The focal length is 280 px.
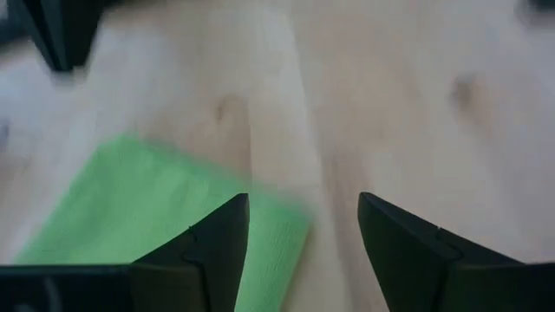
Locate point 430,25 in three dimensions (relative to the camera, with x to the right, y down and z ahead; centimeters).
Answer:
(12.3, -10.9, 22.7)

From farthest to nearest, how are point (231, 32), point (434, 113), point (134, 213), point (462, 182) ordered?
1. point (231, 32)
2. point (134, 213)
3. point (434, 113)
4. point (462, 182)

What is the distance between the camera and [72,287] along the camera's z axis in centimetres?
3.5

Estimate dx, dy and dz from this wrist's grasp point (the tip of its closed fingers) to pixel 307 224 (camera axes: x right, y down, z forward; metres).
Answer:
(0.007, 0.021, 0.063)

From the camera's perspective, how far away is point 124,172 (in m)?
0.233

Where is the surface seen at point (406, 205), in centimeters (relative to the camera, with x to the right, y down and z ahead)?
(7.4, 2.8, 16.3)

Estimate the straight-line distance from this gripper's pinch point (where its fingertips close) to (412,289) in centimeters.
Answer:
4.7

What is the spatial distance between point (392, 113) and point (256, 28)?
16.9cm

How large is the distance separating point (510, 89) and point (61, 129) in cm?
39.1

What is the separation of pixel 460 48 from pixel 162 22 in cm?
31.9

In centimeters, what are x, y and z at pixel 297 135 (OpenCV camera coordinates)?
(1.3, -1.7, 20.7)

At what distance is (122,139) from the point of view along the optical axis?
0.253 metres

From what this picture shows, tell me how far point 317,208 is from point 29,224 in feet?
0.791

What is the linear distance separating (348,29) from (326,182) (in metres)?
0.149

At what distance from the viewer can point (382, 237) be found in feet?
0.282

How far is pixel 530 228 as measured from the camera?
0.142m

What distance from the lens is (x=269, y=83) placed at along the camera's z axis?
0.241 metres

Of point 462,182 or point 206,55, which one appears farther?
point 206,55

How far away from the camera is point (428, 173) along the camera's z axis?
0.555ft

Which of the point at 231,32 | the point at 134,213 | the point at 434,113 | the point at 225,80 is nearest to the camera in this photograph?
the point at 434,113

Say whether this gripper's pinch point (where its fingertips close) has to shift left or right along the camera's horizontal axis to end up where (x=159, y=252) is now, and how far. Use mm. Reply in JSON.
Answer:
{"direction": "left", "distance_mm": 37}

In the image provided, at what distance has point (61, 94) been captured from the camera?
318mm

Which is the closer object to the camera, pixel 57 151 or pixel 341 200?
pixel 341 200

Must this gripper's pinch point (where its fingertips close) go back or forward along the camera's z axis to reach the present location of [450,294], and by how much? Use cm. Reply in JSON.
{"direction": "back", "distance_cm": 5.2}

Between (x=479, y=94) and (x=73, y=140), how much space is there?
1.141 feet

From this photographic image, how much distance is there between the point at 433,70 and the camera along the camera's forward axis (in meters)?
0.205
